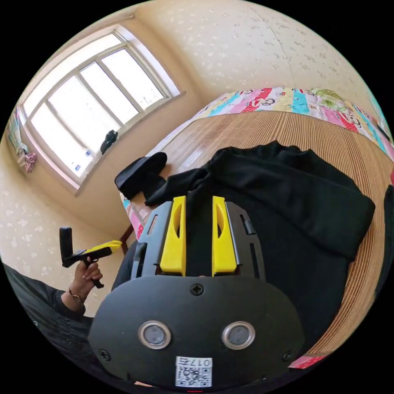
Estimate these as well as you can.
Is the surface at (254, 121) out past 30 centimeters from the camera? yep
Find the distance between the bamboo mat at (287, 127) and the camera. Close to 32.6 centimeters.
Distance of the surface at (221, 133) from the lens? The surface at (221, 133) sits about 50.6 centimeters away.
